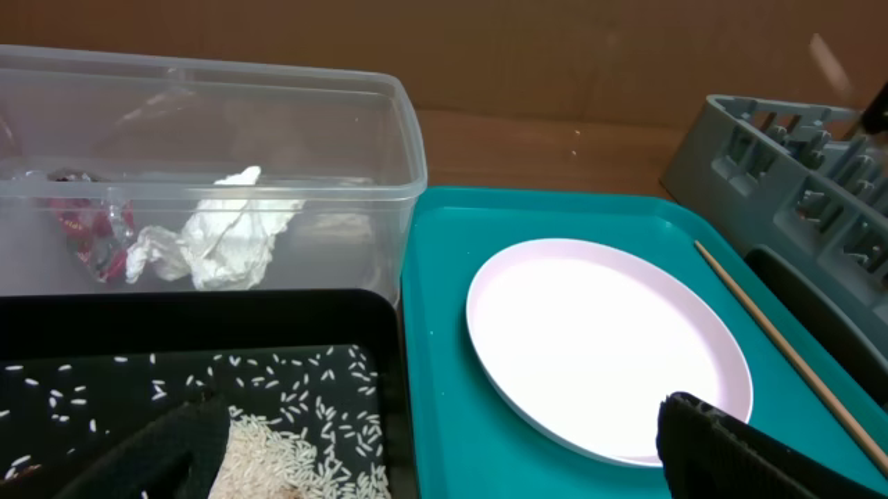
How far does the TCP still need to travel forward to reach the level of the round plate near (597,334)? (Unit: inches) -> 7.6 in.
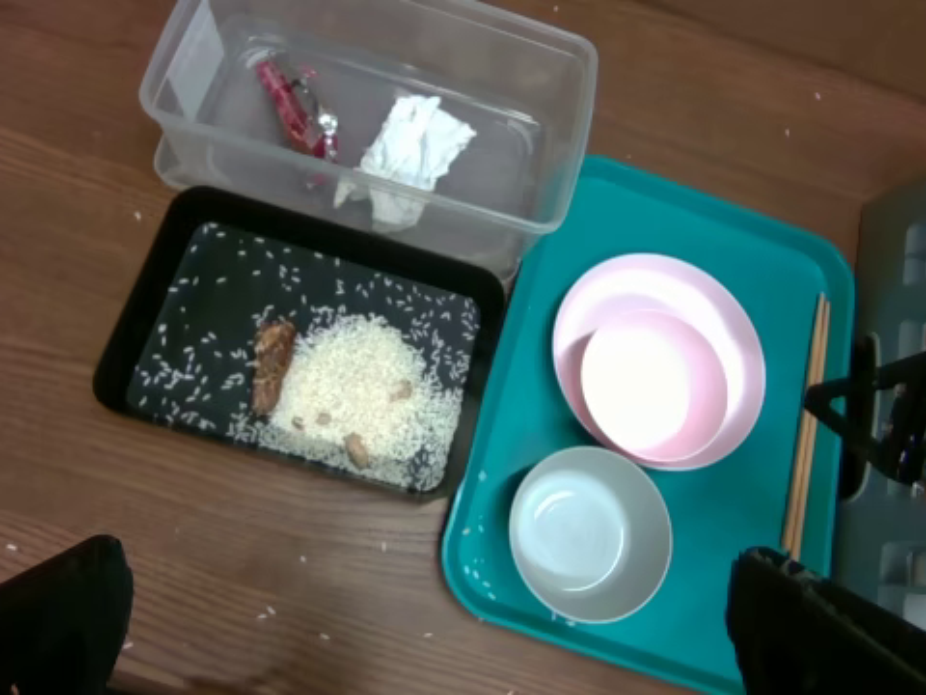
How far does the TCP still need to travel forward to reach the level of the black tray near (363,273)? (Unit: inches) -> 16.8 in.
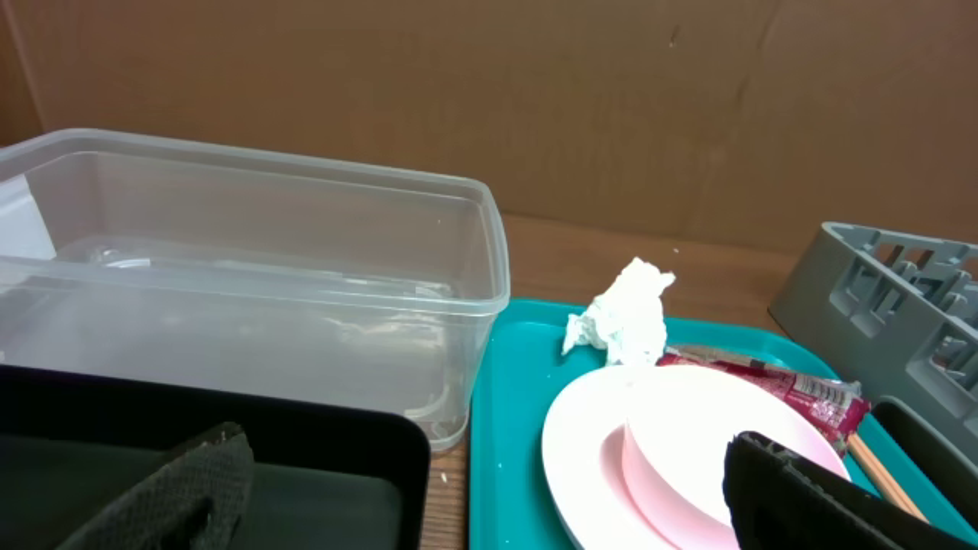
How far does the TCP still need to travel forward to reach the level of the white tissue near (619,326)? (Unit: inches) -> 10.9 in.
